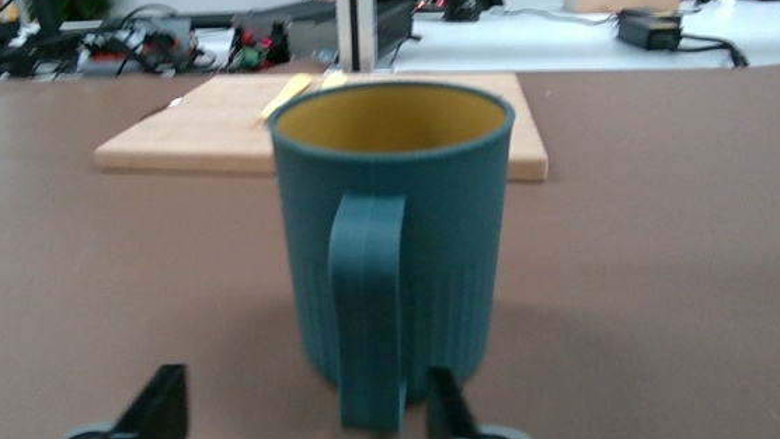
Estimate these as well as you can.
### What's the grasp width for the handle at [365, 239]?
1.7cm.

### the depth at the handle at [365, 239]?
14.1cm.

### From where this photo was taken, how far away is the cup at [393, 167]?
14.8cm.

